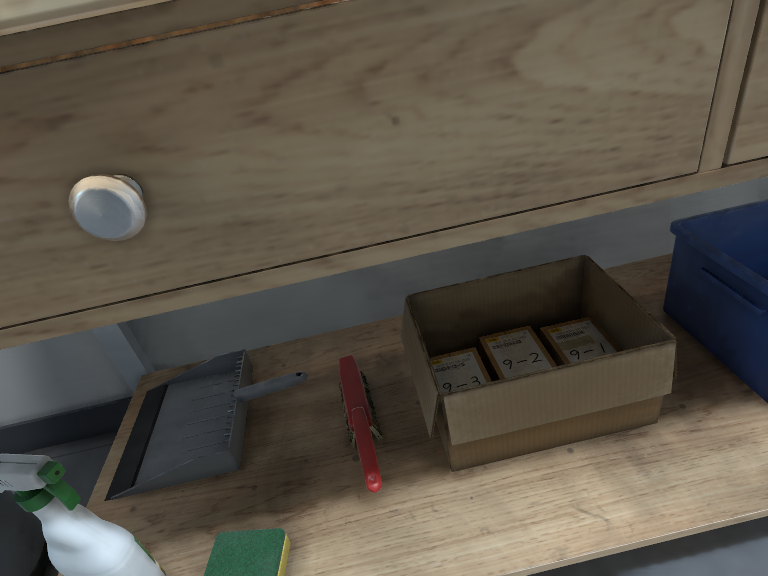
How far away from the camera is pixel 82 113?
0.23 meters

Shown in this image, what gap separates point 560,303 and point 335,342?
1.449 feet

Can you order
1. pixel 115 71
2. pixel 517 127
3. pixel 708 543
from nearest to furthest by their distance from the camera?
pixel 115 71 → pixel 517 127 → pixel 708 543

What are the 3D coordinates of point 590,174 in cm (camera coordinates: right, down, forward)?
(12.7, -7.0, 28.8)

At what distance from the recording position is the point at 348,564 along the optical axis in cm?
59.2

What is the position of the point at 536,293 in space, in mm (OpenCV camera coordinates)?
(263, 9, 808)

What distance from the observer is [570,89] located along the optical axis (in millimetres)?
259

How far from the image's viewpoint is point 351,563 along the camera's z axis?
592mm

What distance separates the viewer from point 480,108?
0.26 meters

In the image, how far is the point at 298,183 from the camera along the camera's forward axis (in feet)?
0.87

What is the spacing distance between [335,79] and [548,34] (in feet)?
0.37

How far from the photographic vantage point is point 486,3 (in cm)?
23.0

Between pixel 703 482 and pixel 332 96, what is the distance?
66.3 centimetres

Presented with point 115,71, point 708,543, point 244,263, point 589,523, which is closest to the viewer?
point 115,71

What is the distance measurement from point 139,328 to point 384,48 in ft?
3.15

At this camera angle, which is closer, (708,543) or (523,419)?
(523,419)

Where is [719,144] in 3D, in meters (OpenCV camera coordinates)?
(0.209, -0.090, 0.292)

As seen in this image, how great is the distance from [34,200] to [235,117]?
11.7cm

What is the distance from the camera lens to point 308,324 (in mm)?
1068

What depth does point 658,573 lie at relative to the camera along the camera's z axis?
70.0 centimetres

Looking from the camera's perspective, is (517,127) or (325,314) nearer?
(517,127)

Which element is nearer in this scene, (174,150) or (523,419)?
(174,150)

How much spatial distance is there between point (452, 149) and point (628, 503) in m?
0.55
